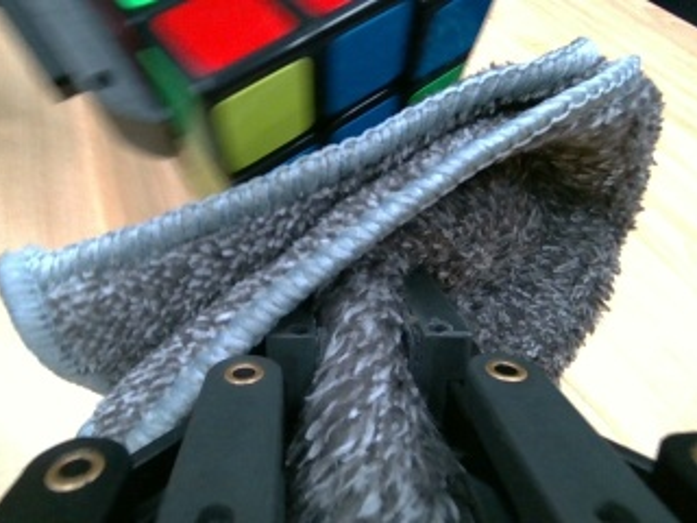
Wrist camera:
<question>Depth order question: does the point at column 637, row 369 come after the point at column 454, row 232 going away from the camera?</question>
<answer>yep</answer>
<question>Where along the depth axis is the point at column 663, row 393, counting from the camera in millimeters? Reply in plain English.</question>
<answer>199 millimeters or so.</answer>
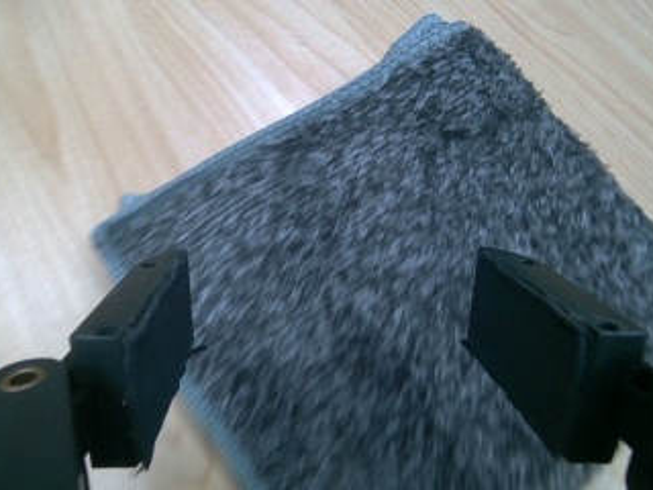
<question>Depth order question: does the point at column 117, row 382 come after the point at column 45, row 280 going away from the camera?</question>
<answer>nope</answer>
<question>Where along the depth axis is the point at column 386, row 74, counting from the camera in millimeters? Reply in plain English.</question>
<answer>178 millimeters or so.</answer>
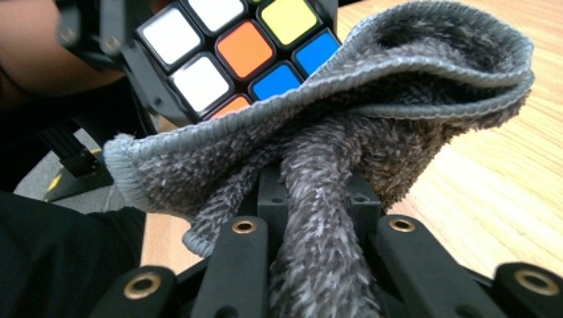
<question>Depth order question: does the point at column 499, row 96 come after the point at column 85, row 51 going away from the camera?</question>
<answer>nope</answer>
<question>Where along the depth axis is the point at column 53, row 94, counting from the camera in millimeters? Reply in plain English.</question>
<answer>315 millimeters or so.</answer>
